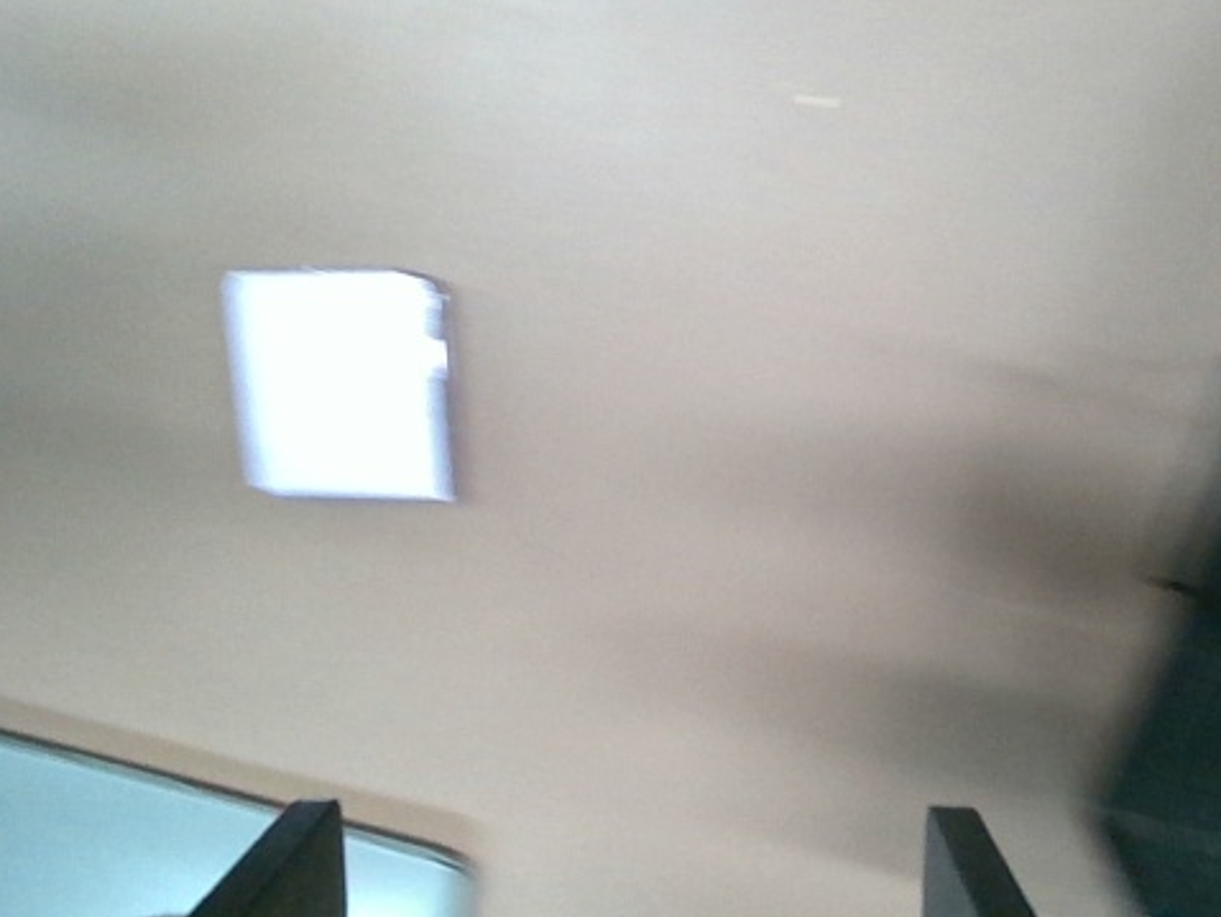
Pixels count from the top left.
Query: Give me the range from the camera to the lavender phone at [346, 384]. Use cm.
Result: 38.6
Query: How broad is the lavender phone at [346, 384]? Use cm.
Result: 8.8
